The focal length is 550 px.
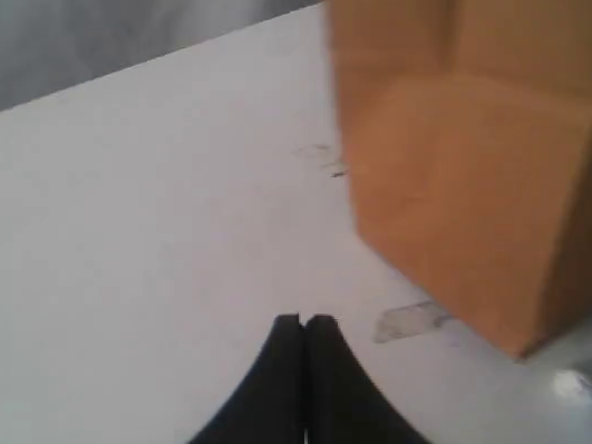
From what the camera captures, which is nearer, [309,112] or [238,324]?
[238,324]

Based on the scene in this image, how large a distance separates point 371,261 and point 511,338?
112 mm

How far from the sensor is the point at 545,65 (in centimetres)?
20.4

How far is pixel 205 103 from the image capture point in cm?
52.9

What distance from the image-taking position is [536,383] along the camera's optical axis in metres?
0.30

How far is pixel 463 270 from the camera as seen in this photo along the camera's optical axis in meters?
0.30

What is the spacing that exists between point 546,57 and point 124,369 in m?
0.29

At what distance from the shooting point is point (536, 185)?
231 millimetres

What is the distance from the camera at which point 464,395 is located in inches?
12.12

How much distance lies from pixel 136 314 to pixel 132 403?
0.06 meters

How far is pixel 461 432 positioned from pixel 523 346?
5.7 cm

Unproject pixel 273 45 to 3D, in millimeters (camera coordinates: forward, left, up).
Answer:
(581, 24, 188)

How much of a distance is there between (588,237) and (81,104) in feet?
1.58

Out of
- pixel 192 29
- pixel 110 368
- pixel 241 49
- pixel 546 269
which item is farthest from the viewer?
pixel 192 29

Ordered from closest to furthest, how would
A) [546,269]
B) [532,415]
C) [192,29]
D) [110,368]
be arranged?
[546,269]
[532,415]
[110,368]
[192,29]

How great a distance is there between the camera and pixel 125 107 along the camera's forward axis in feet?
1.78

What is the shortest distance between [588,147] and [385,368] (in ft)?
0.57

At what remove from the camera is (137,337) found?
0.36 meters

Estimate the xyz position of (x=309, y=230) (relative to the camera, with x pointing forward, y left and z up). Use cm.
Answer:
(40.4, -1.0, -0.6)

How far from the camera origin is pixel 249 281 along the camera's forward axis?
38.1 centimetres

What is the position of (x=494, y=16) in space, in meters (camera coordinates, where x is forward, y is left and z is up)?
(0.210, -0.076, 0.079)

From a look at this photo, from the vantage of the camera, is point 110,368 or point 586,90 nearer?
point 586,90
